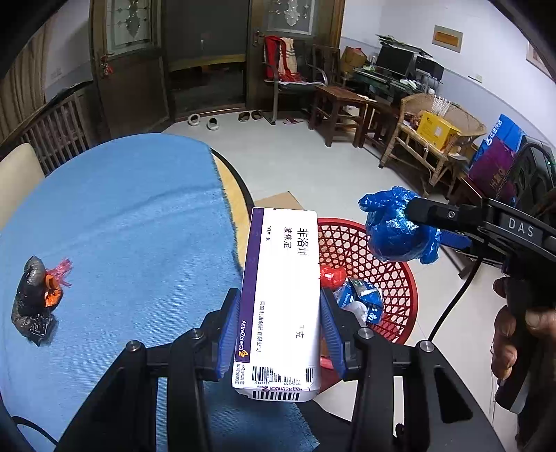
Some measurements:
what's the real distance point 431,167 to point 361,83
Use metres.
=> I'd say 1.69 m.
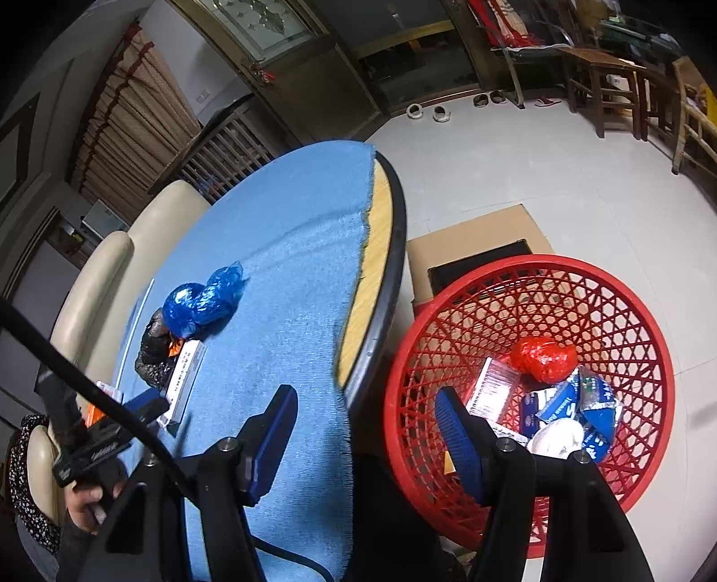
what's the real distance point 588,274 to point 125,329
Use metres.
=> I'd say 1.06 m.
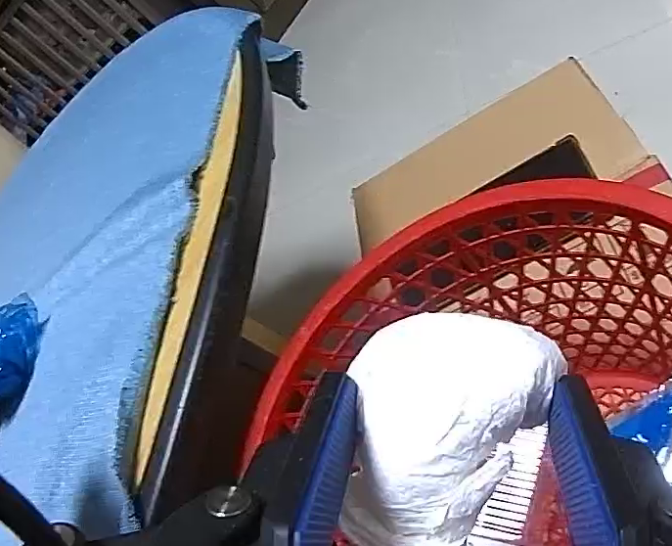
what's the real distance point 70,466 to point 367,63
Use metres.
=> I'd say 1.48 m.
